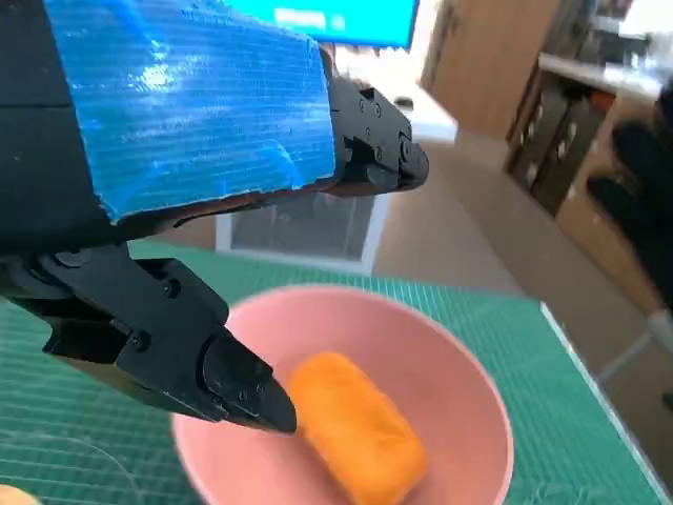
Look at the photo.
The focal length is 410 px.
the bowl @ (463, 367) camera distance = 0.285m
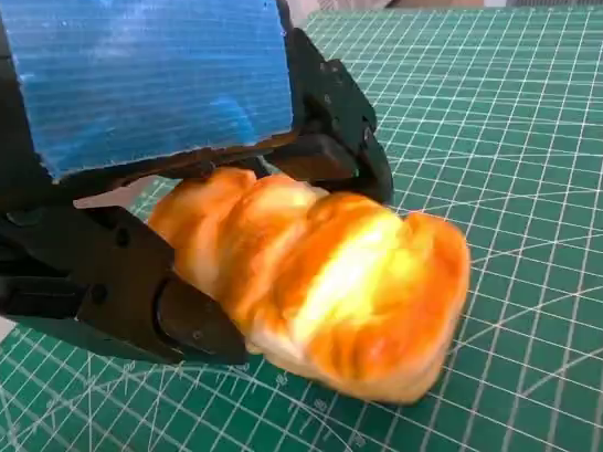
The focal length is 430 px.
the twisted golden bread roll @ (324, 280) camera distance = 0.112m
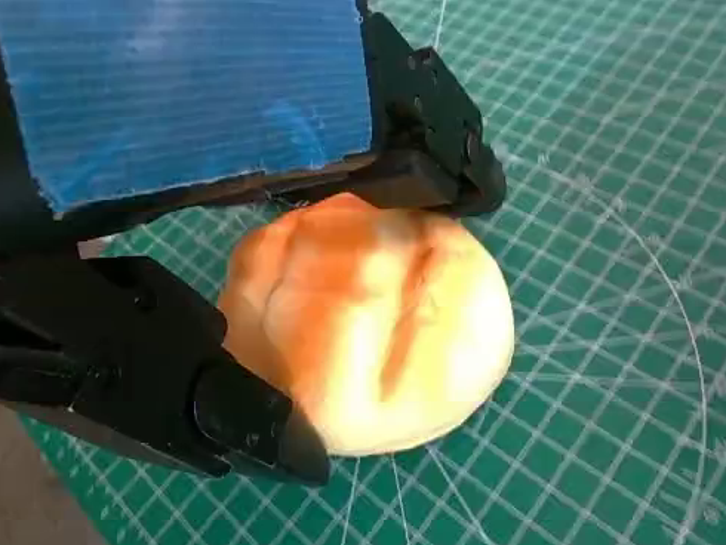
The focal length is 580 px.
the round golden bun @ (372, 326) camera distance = 0.136m
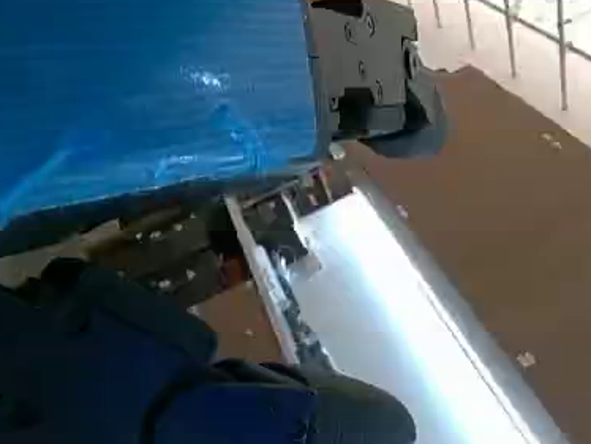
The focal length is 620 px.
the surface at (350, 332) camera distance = 2.498m
